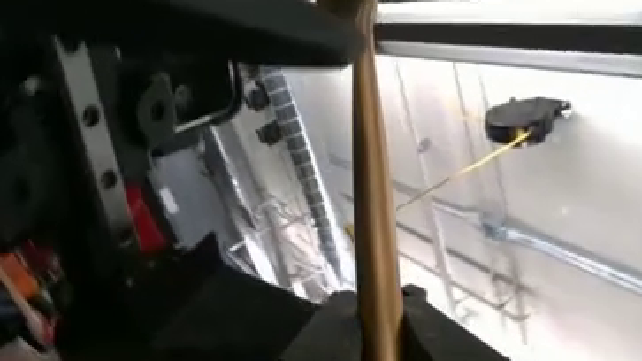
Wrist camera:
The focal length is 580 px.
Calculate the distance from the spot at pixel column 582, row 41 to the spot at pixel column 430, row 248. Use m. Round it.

About 2.53 metres apart.

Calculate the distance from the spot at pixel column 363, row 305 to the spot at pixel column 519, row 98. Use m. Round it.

About 2.55 metres apart.

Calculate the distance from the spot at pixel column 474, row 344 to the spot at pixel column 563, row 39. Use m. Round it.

About 1.36 metres apart.

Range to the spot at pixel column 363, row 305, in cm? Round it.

Its depth is about 9 centimetres.

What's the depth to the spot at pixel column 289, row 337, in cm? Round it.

It's about 15 centimetres away.

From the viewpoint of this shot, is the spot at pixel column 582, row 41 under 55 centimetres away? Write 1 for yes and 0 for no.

0

